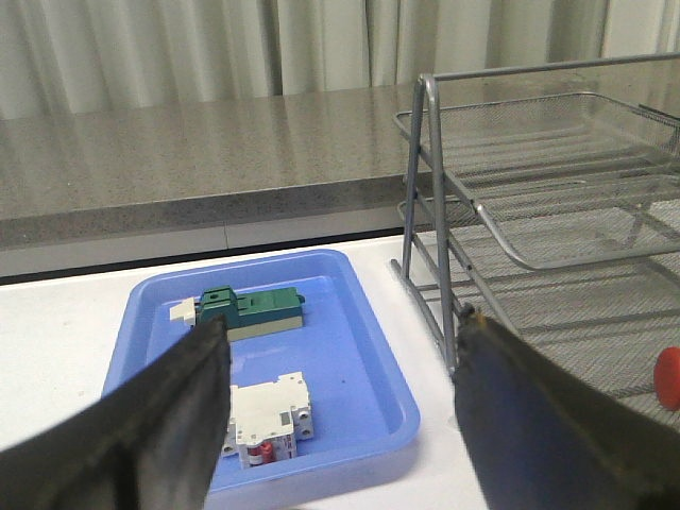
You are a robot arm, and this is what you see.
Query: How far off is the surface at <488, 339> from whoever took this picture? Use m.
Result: Roughly 0.100 m.
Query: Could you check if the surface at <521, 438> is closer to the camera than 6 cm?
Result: No
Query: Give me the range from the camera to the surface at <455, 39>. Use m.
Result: Approximately 1.265 m.
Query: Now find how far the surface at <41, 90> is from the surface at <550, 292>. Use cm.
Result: Around 117.5 cm.
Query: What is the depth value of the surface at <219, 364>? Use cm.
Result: 10.4 cm or so.
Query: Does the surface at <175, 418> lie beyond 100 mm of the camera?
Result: No
